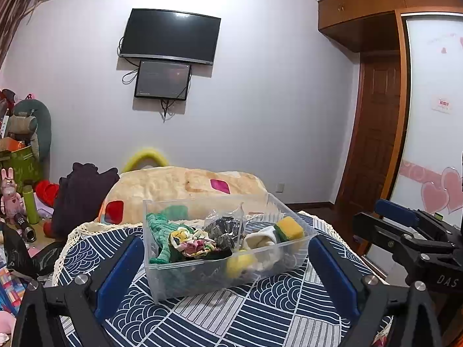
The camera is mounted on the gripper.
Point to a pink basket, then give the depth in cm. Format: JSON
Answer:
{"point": null, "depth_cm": null}
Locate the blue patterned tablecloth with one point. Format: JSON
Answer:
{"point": [213, 329]}
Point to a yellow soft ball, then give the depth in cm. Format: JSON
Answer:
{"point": [238, 265], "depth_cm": 24.1}
